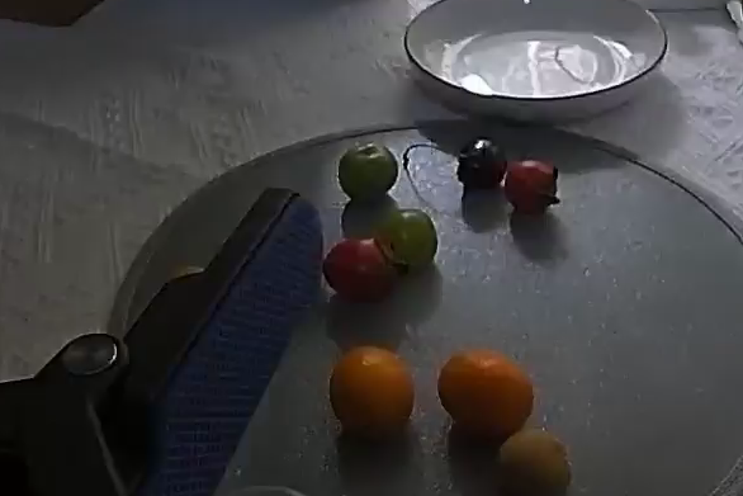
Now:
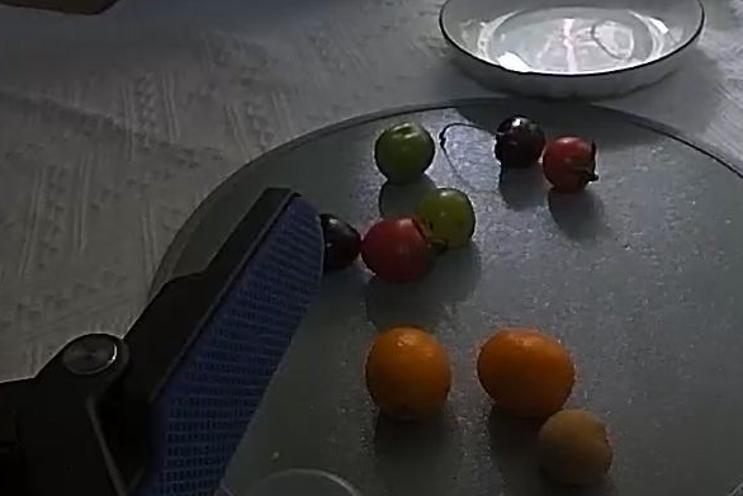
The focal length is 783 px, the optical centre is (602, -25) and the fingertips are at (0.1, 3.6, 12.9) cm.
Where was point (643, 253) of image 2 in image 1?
[603, 276]
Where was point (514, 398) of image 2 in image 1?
[474, 419]
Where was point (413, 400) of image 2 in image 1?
[378, 418]
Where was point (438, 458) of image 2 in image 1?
[400, 477]
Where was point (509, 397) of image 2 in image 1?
[469, 417]
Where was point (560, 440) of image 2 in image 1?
[519, 460]
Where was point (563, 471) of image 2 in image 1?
[523, 491]
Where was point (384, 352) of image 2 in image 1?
[348, 370]
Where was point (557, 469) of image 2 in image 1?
[516, 489]
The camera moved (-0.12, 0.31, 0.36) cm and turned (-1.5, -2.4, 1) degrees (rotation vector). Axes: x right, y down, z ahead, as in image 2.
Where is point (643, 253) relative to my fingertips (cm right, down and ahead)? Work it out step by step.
Same point in image 1: (603, 276)
Lens distortion: too large to triangulate
Estimated depth ≈ 35.1 cm
Right of the camera ≈ 1.9 cm
Down from the camera ≈ 13.0 cm
From the fingertips = (right, down, depth) − fingertips = (1.9, 13.0, 35.1) − (0.1, 3.6, 12.9) = (1.8, 9.4, 22.2) cm
Between the fingers? no
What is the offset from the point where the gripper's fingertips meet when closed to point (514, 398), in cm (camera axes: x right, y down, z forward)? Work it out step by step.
Same point in image 1: (474, 419)
Lens distortion: too large to triangulate
Estimated depth ≈ 25.1 cm
Right of the camera ≈ -3.2 cm
Down from the camera ≈ 15.2 cm
From the fingertips = (right, down, depth) − fingertips = (-3.2, 15.2, 25.1) − (0.1, 3.6, 12.9) = (-3.3, 11.6, 12.2) cm
Between the fingers? no
